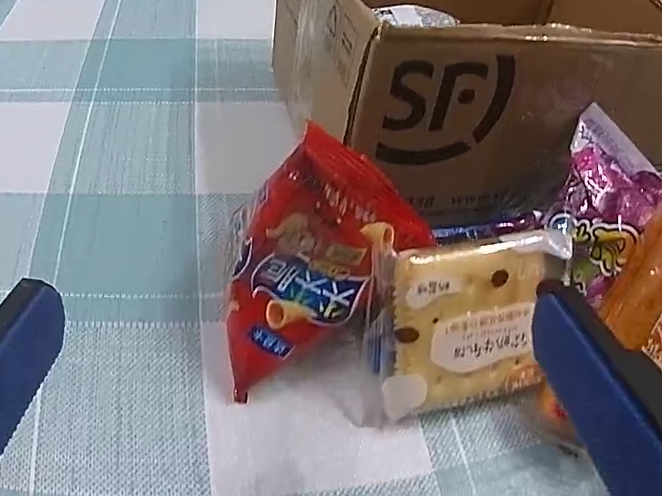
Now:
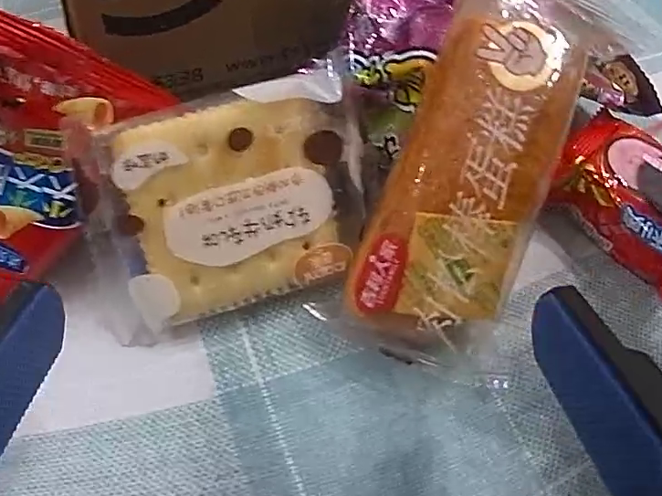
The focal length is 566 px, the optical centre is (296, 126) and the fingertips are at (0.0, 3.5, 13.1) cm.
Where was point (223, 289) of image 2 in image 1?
[455, 389]
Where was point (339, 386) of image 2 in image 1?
[522, 471]
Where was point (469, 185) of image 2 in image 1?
[657, 336]
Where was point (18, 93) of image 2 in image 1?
[338, 214]
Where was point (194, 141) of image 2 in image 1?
[466, 275]
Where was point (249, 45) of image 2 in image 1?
[478, 185]
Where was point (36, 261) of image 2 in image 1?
[297, 349]
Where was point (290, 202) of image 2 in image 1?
[518, 328]
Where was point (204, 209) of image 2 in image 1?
[462, 328]
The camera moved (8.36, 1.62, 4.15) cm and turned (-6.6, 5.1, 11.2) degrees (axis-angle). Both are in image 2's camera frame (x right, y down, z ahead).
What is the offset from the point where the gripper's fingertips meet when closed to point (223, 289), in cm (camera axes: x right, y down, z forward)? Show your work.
In image 1: (455, 389)
Lens distortion: too large to triangulate
Depth: about 15.8 cm
Right of the camera: about -2.1 cm
Down from the camera: about 4.7 cm
From the fingertips = (right, down, depth) - fingertips = (-2.1, 4.7, 15.8) - (0.0, 3.5, 13.1) = (-2.1, 1.2, 2.7) cm
Between the fingers? no
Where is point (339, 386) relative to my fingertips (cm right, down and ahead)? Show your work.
In image 1: (522, 471)
Lens distortion: too large to triangulate
Depth: about 16.3 cm
Right of the camera: about 1.3 cm
Down from the camera: about 8.2 cm
From the fingertips = (right, down, depth) - fingertips = (1.3, 8.2, 16.3) - (0.0, 3.5, 13.1) = (1.3, 4.7, 3.2) cm
Between the fingers? no
